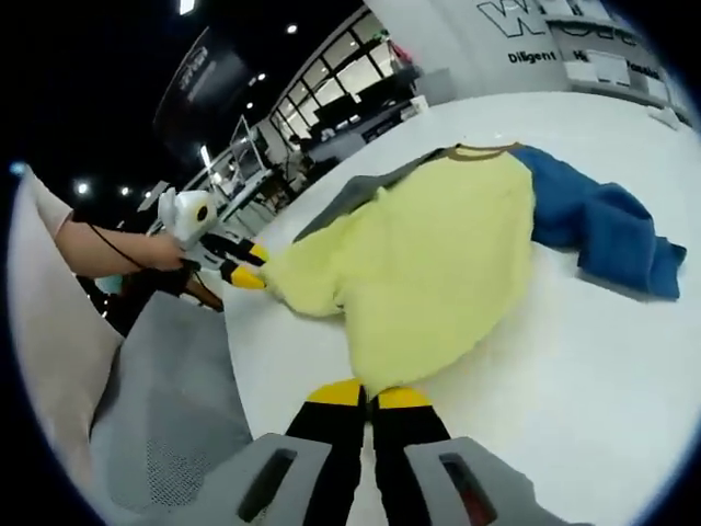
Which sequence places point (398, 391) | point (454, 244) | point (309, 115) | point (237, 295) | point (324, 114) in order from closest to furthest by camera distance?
1. point (398, 391)
2. point (454, 244)
3. point (237, 295)
4. point (324, 114)
5. point (309, 115)

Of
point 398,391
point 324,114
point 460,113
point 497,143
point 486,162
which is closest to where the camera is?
point 398,391

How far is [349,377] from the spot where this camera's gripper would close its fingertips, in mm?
54

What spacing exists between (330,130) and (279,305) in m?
2.728

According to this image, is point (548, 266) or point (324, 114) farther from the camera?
point (324, 114)

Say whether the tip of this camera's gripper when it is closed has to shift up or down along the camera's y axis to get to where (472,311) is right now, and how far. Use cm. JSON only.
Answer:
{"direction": "up", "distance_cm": 3.1}

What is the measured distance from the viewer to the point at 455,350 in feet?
0.427

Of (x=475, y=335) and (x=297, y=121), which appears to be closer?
(x=475, y=335)

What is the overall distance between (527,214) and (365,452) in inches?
8.85

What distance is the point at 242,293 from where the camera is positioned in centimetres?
41.7

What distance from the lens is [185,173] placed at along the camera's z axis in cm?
433.1

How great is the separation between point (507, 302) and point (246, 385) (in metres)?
0.270

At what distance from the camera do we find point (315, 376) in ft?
0.614

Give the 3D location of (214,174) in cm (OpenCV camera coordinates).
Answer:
(-390.0, -261.0, 474.4)

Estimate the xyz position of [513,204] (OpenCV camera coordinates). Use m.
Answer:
(0.144, -0.067, 0.182)

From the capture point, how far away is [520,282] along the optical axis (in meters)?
0.133

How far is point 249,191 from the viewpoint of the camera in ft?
2.286

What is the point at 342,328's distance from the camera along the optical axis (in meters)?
0.214

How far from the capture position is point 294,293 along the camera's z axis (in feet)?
0.885

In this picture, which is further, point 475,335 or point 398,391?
point 475,335

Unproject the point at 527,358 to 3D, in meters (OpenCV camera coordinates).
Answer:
(0.100, 0.052, 0.109)

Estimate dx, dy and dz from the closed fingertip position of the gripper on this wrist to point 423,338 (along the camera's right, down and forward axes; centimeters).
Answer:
(2.6, -1.6, 1.0)

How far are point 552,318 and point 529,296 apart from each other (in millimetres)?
25

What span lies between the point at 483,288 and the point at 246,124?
0.849 metres

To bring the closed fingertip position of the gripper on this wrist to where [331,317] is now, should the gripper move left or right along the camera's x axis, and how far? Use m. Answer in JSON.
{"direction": "left", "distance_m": 0.044}

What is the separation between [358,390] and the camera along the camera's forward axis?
0.095 meters

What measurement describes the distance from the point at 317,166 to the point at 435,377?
10.056ft
